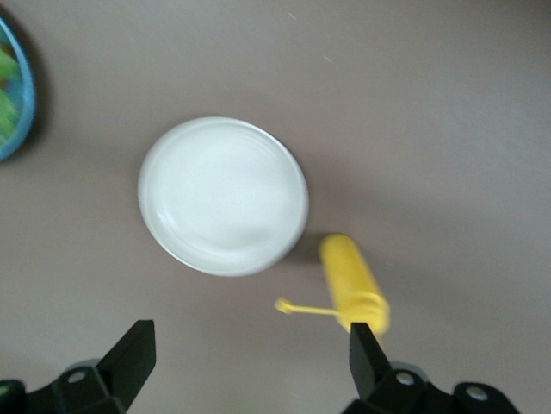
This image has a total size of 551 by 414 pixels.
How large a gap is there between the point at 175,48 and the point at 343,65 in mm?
189

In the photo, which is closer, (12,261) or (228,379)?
(12,261)

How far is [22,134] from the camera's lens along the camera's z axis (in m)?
0.376

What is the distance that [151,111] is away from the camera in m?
0.390

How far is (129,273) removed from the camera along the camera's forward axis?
1.521 ft

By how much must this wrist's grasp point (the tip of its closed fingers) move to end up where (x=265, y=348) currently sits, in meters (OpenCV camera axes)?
(-0.008, 0.155, 0.346)

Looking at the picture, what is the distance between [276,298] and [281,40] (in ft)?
1.098

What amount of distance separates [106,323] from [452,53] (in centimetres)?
58.0

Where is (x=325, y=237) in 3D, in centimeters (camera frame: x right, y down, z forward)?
(6.3, 3.9, 44.6)

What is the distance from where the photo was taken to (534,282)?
18.71 inches

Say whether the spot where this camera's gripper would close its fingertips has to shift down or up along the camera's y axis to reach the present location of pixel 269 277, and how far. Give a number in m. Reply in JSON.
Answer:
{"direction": "down", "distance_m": 0.036}

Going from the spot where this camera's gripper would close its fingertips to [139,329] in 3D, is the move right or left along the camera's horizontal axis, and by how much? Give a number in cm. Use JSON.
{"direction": "left", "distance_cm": 4.6}

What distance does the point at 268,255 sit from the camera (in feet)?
1.439

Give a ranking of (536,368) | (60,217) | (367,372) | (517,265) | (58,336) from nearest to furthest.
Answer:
(367,372), (60,217), (517,265), (58,336), (536,368)

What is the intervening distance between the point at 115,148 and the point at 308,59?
0.253 meters

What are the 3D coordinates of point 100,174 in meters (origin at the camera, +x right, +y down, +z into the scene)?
(-0.222, -0.042, 0.415)

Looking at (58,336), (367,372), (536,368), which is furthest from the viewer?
(536,368)

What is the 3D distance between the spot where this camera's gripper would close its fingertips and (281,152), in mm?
255

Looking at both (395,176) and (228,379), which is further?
(228,379)

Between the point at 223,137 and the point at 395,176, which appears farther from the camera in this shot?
the point at 395,176

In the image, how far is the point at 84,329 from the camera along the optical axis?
0.494 metres

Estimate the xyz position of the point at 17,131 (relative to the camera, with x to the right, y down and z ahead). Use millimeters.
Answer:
(-294, -87, 373)

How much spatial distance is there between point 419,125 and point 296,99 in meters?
0.152

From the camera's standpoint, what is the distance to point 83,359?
0.513 m

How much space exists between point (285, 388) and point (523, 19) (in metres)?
0.588

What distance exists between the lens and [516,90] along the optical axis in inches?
15.22

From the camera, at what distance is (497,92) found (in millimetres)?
387
